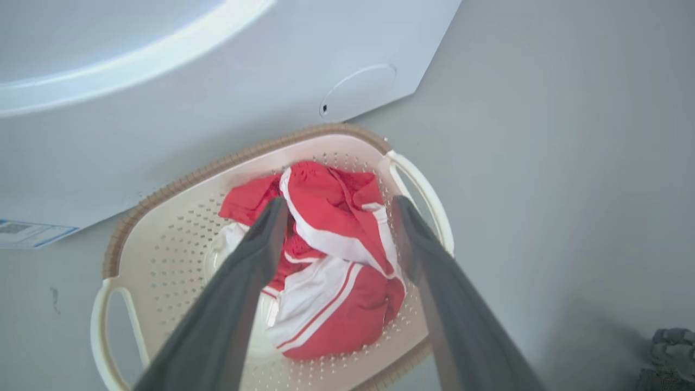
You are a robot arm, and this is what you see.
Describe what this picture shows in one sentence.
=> A gripper's two dark fingers reach over a cream laundry basket holding red and white clothes, on a grey floor beside a white appliance.
Find the depth of the spot at pixel <159, 231>.
=> Roughly 27.0 cm.
The clothes seen at <336, 261> — depth?
=> About 29.7 cm.
Guess how far the spot at pixel <478, 257> is from the lens.
=> 39.3 cm, roughly.
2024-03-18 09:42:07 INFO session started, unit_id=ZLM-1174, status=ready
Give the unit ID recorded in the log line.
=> The unit ID is ZLM-1174.
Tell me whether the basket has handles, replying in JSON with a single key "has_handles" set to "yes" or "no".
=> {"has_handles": "yes"}
